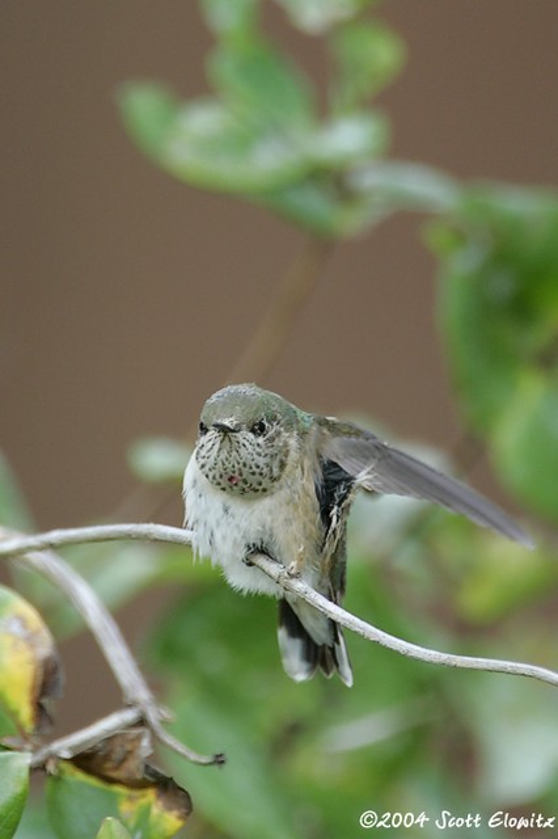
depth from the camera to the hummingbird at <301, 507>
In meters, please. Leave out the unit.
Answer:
0.349
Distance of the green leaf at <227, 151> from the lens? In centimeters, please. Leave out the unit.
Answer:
44.9
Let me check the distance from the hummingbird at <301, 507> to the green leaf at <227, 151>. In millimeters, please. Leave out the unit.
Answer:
127
